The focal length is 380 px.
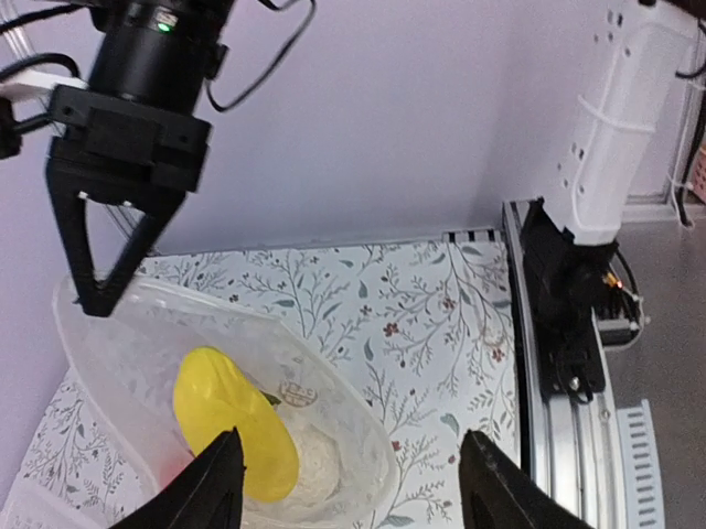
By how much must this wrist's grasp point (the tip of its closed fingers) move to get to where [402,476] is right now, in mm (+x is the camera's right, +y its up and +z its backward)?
(49, -152, -218)

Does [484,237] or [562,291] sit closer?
[562,291]

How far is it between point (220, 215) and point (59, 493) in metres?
0.544

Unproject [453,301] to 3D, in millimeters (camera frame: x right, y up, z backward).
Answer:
(126, -50, -443)

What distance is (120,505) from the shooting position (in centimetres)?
33.4

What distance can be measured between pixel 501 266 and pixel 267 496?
38.3cm

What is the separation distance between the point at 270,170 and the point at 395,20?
0.297m

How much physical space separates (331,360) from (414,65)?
1.234ft

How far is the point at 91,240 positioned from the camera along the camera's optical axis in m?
0.630

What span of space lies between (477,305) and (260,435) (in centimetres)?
31.2

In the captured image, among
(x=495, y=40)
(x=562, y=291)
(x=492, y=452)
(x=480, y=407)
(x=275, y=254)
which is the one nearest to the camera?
(x=492, y=452)

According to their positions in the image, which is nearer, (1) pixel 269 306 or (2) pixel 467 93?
(2) pixel 467 93

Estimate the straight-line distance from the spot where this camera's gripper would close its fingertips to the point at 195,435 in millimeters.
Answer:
125

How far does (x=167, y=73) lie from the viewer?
0.418 feet

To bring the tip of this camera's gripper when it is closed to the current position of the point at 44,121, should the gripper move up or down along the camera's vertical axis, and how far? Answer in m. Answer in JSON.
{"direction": "up", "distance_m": 0.113}

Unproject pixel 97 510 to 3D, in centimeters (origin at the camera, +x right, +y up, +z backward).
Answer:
(-32.2, -32.1, -33.0)

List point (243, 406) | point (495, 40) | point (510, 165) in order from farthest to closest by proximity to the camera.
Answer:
point (510, 165) > point (495, 40) > point (243, 406)

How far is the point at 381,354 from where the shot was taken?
417 mm

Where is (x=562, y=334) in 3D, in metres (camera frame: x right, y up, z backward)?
(0.225, -0.079, -0.351)

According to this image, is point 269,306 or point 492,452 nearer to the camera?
point 492,452

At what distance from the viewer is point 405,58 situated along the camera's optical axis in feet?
1.379

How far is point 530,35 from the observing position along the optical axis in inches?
14.45

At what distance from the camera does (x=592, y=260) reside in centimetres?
26.7

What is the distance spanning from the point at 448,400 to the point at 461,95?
0.370 m

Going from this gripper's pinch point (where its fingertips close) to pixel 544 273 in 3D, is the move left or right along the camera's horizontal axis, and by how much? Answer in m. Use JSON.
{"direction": "right", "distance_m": 0.167}

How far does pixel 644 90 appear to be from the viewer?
175mm

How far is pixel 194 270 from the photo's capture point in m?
0.622
